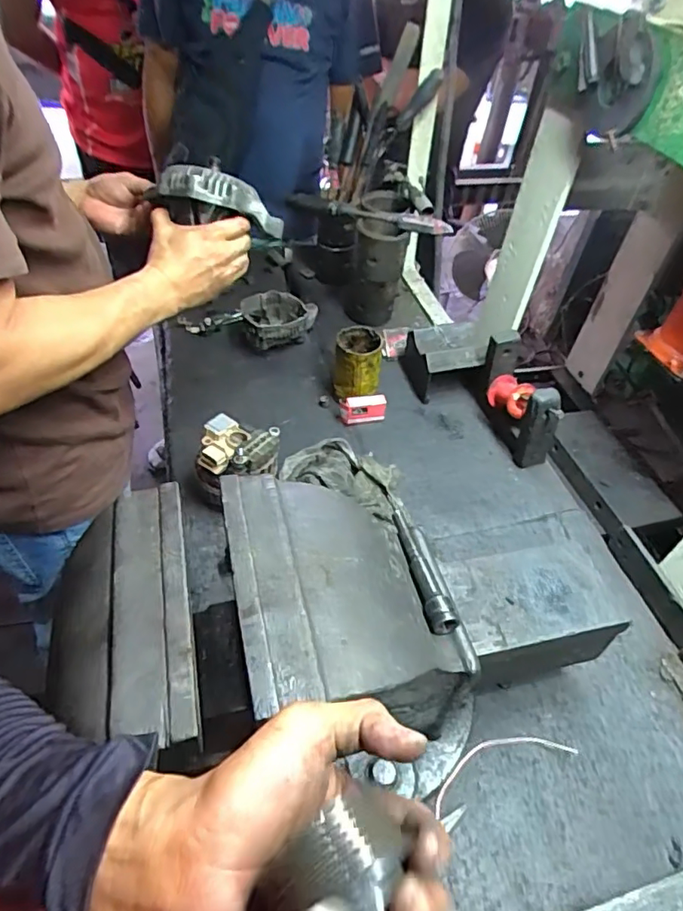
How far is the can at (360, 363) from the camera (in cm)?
91.8
